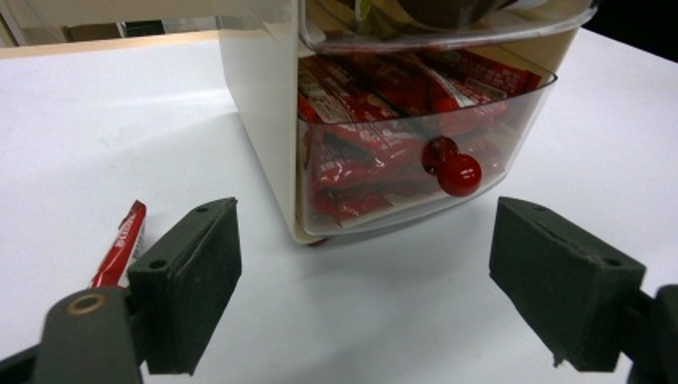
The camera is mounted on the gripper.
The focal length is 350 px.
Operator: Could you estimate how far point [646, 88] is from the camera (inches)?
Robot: 14in
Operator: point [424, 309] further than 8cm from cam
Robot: yep
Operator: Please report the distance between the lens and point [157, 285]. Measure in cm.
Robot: 6cm
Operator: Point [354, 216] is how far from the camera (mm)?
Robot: 156mm
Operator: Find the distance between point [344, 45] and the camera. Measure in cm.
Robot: 10cm
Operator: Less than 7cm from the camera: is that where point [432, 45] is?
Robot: nope
